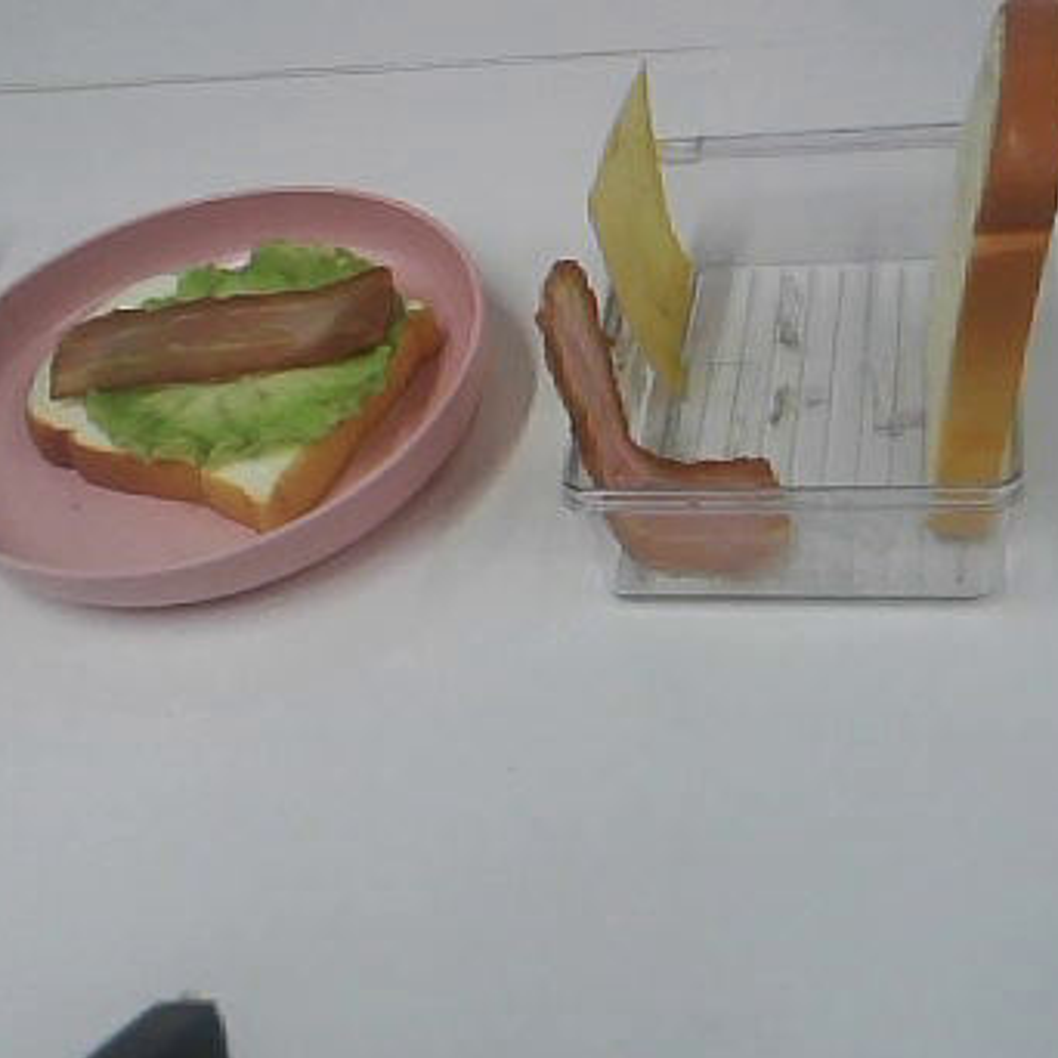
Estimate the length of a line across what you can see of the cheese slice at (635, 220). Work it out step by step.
Real size ≈ 9.0 cm
Endpoints: (612, 124), (676, 392)
Size in pixels = √((676 − 612)² + (392 − 124)²) = 276 px
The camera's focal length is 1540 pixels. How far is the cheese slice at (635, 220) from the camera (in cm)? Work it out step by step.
Depth = focal length × real size / size in pixels = 1540 × 9.0 / 276 = 50.2 cm
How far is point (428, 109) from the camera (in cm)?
69.7
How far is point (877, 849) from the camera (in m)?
0.41
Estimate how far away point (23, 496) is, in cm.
54.5
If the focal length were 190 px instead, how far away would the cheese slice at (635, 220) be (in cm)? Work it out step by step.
Depth = focal length × real size / size in pixels = 190 × 9.0 / 276 = 6.2 cm
